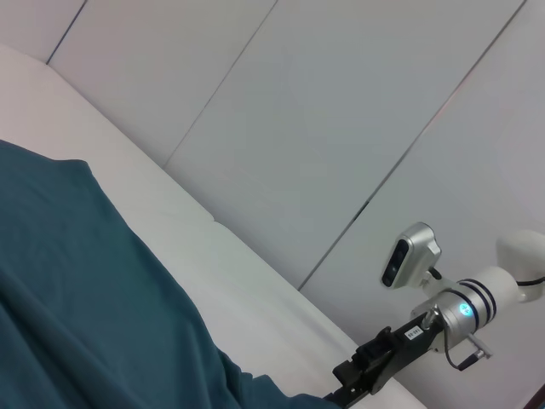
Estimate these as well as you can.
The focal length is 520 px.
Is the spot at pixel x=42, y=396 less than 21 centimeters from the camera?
no

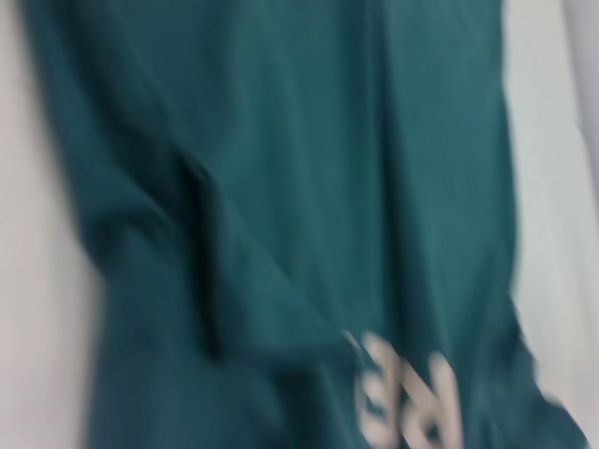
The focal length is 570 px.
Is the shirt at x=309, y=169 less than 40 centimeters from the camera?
yes

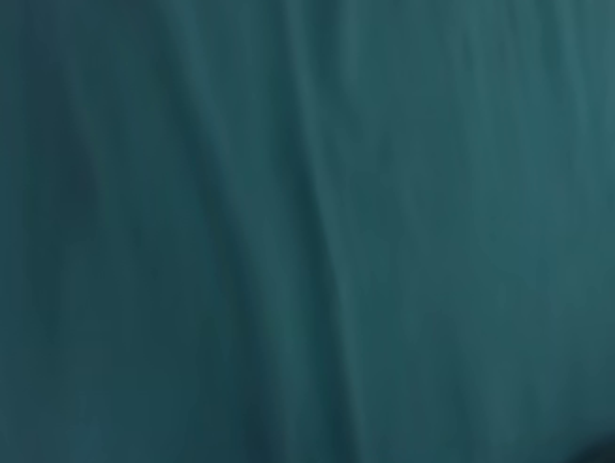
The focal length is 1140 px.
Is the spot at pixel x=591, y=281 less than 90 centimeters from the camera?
yes

